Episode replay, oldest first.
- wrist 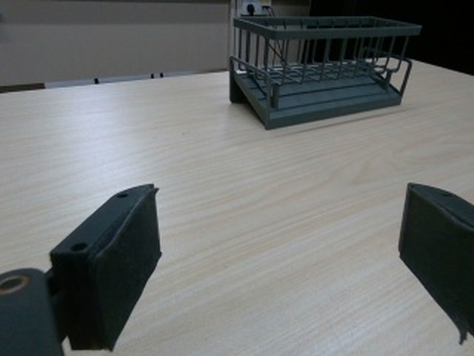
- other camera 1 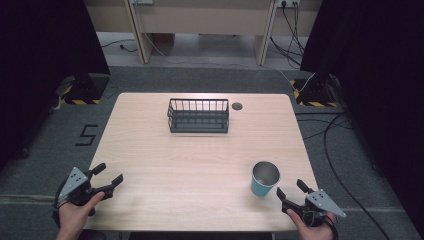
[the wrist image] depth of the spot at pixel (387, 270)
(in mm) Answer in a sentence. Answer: From the lens, the spot at pixel (387, 270) is about 206mm away.
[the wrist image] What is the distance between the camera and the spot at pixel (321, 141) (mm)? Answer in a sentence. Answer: From where the picture was taken, the spot at pixel (321, 141) is about 363mm away.
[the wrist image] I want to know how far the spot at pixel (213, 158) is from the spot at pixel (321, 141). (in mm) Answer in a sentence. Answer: The estimated distance from the spot at pixel (321, 141) to the spot at pixel (213, 158) is 129mm.
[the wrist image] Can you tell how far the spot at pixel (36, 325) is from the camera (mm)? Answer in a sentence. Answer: The spot at pixel (36, 325) is at a depth of 51mm.
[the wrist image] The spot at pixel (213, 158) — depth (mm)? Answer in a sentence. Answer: The spot at pixel (213, 158) has a depth from the camera of 321mm.
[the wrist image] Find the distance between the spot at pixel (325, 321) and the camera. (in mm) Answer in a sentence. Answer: The spot at pixel (325, 321) lies at roughly 175mm from the camera.
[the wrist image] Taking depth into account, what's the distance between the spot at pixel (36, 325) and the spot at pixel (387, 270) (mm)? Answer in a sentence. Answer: The spot at pixel (36, 325) and the spot at pixel (387, 270) are 206mm apart.
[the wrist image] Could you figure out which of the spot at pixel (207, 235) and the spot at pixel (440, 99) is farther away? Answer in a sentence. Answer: For the spot at pixel (207, 235) versus the spot at pixel (440, 99), the deeper object is the spot at pixel (440, 99).
